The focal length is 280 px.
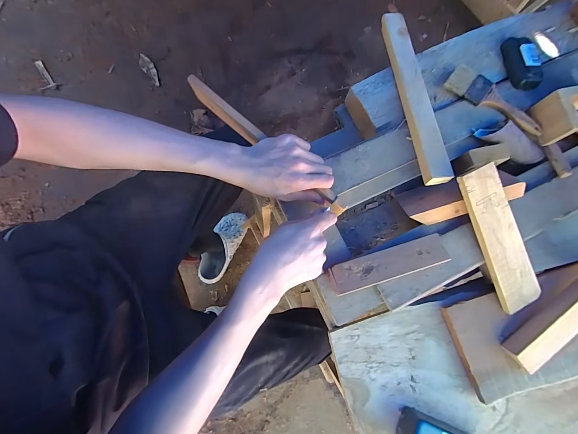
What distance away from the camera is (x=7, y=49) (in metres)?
1.241

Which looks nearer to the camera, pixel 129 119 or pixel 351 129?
pixel 129 119

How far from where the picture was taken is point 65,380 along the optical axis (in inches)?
13.13

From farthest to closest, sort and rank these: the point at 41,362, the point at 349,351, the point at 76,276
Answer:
1. the point at 349,351
2. the point at 76,276
3. the point at 41,362

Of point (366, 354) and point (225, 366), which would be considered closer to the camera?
point (225, 366)

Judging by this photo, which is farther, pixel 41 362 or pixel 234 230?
pixel 234 230

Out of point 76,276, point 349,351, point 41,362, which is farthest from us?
point 349,351

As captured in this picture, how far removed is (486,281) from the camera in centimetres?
49.2

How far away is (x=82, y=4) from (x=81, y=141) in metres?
1.503

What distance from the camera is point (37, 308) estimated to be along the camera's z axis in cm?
34.3

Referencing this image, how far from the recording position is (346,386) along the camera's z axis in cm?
44.4

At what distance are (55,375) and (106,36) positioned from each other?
1475mm

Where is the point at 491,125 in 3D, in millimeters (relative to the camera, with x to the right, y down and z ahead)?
(361, -163, 496)

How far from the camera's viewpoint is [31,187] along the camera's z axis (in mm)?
1156

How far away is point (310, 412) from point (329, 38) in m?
1.611

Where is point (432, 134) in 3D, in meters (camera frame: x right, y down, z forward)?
(0.236, -0.136, 0.458)

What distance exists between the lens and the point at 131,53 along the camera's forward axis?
1.245 metres

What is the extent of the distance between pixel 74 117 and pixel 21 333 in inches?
9.94

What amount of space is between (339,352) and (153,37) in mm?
1487

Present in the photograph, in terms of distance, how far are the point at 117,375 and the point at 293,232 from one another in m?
0.306

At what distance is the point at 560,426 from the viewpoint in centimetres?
44.2

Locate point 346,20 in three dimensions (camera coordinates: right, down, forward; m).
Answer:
(0.276, -0.951, 1.346)

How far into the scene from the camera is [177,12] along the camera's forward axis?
4.287ft
